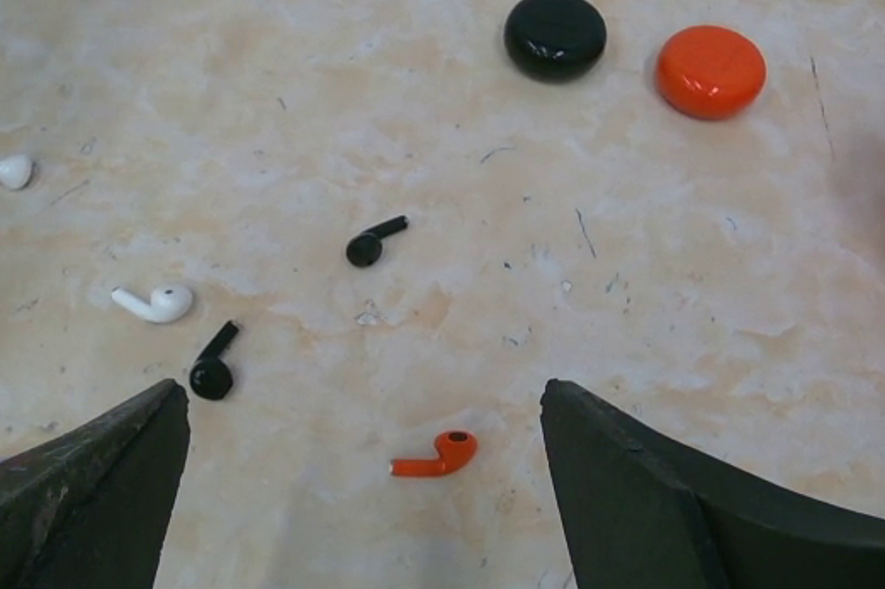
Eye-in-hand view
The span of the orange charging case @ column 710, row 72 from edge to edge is 0.048 m.
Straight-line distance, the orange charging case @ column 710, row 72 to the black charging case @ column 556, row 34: 0.073 m.
